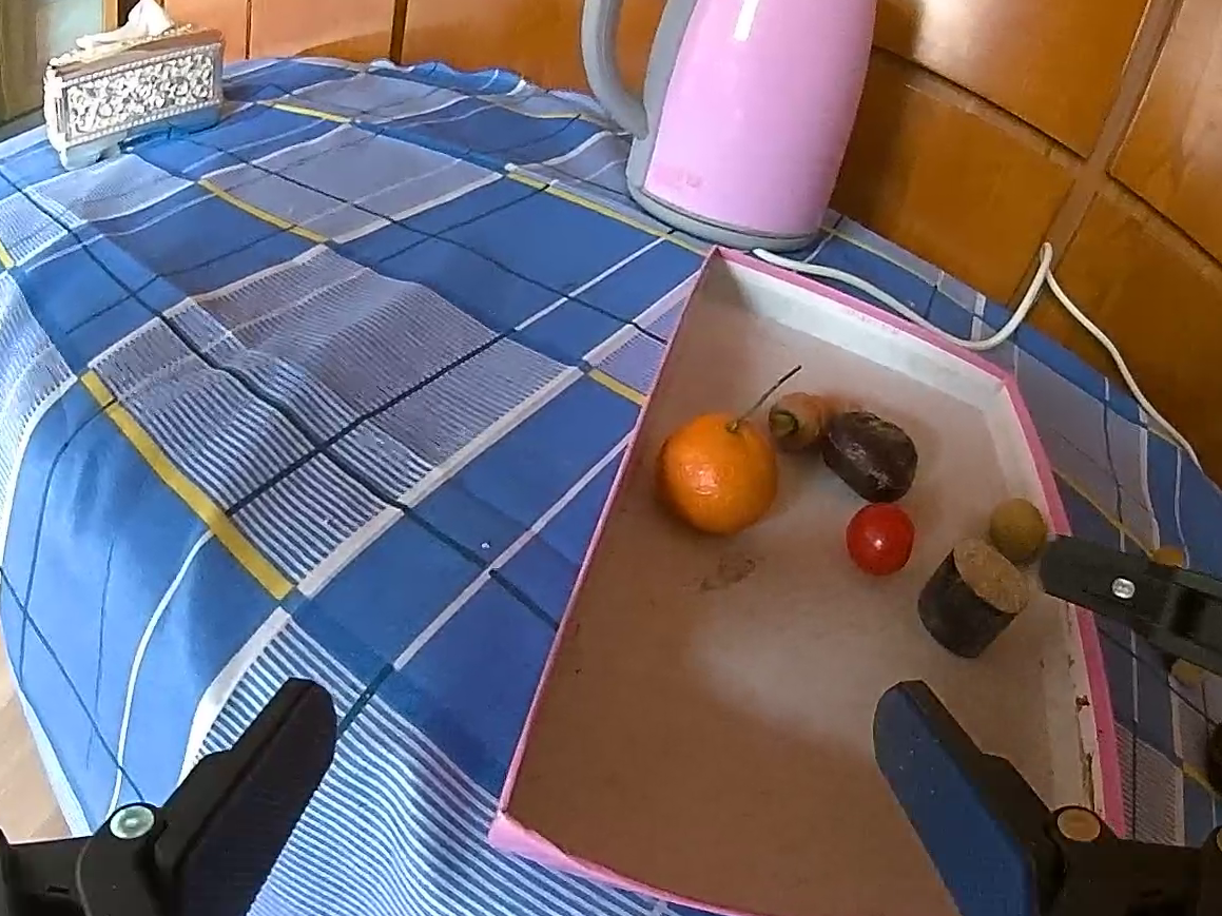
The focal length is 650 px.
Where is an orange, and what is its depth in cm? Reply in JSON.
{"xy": [716, 464], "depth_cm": 19.5}
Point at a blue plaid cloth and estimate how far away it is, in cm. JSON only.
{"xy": [294, 383], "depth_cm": 22.4}
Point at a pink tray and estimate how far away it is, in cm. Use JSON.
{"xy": [693, 759], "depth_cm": 15.9}
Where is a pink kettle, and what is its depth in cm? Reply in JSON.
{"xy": [740, 125], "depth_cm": 33.3}
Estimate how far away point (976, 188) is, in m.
0.42
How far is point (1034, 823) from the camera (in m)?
0.06
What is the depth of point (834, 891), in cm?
13.8
